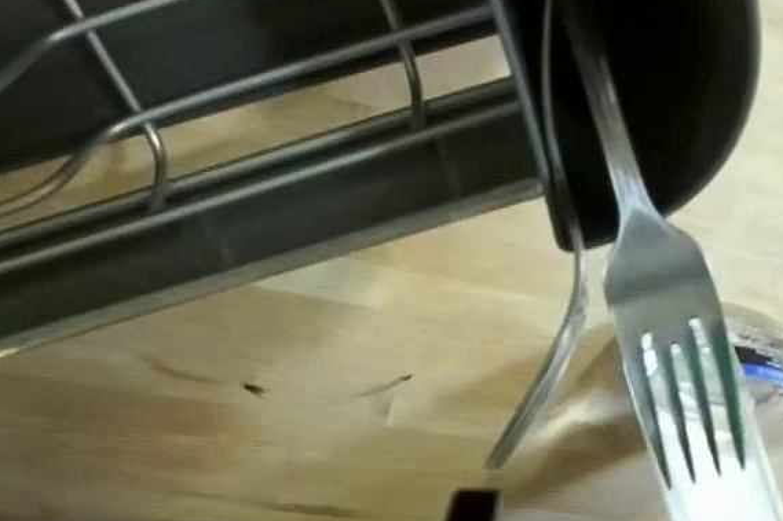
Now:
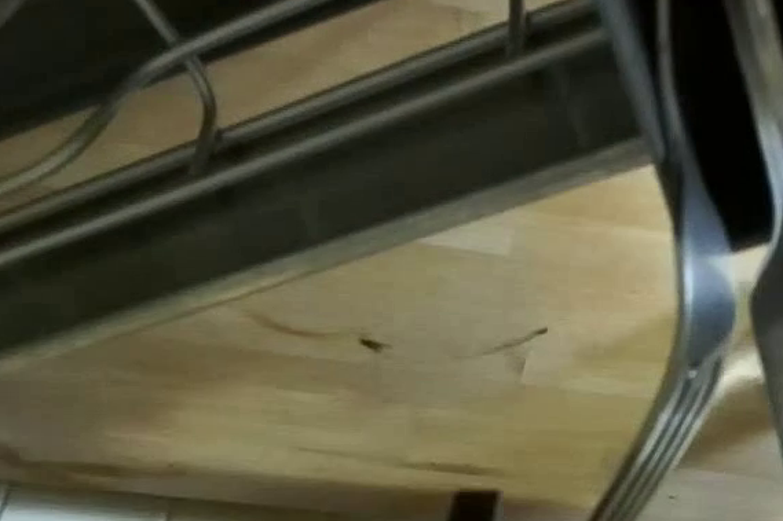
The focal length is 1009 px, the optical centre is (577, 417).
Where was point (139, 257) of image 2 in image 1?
[103, 274]
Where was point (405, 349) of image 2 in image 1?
[283, 394]
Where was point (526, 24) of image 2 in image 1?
[425, 108]
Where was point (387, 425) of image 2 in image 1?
[260, 466]
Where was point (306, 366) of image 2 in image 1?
[190, 408]
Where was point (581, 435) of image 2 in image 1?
[435, 475]
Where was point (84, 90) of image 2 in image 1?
[47, 145]
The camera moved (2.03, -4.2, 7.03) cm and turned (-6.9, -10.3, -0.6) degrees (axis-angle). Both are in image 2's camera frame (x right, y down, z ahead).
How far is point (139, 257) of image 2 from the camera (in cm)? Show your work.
Same point in image 1: (103, 274)
Lens distortion: small
Without the rotation = (103, 274) rotated by (6.9, 10.3, 0.6) degrees = (303, 157)
Parallax in x = 303 - 139 = 164 px
Pixels from centre = 303 - 577 = -274 px
Depth = (focal length * move right - pixels from centre * move ahead) / parallax = (1009 * 2.03 - (-274) * 7.03) / 164 = (2048.27 - (-1926.22)) / 164 = 3974.49 / 164 = 24.2 cm
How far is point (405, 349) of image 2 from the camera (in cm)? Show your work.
Same point in image 1: (283, 394)
Lens distortion: small
Without the rotation = (283, 394) rotated by (6.9, 10.3, 0.6) degrees = (471, 272)
Parallax in y = 272 - 349 = -77 px
Pixels from centre = 272 - 417 = -145 px
Depth = (focal length * move down - pixels from centre * move ahead) / parallax = (1009 * (-4.2) - (-145) * 7.03) / (-77) = (-4237.8 - (-1019.35)) / (-77) = -3218.45 / (-77) = 41.8 cm
